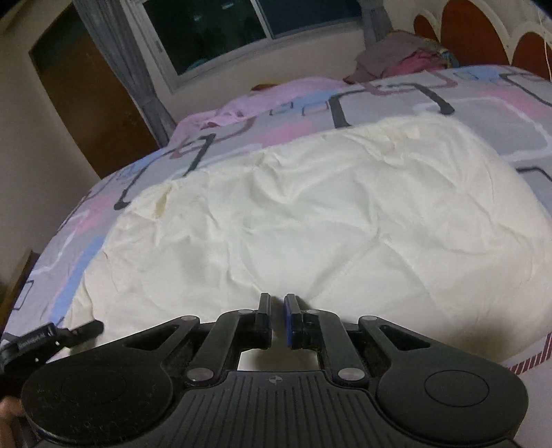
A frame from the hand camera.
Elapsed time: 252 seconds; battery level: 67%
<question>Give me the range from the camera to the spot at pixel x=77, y=114. In m, please. No need to be exact.</question>
<answer>~1.7 meters.</answer>
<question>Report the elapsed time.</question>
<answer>252 seconds</answer>
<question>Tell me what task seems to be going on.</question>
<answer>It looks like a large piece of fabric is being spread out or arranged.</answer>
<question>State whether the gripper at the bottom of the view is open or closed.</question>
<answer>The gripper looks closed or nearly closed, with its fingertips almost together.</answer>
<question>How far away does the spot at pixel x=214, y=99 sit from the point where this was shot? In m, please. No need to be exact.</question>
<answer>~1.8 meters.</answer>
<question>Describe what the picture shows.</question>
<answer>A large, puffy white cloth lies across a surface covered in patterned fabric, with a black gripper in the foreground, another black device at the left edge, and dark panels and a pink cloth in the background.</answer>
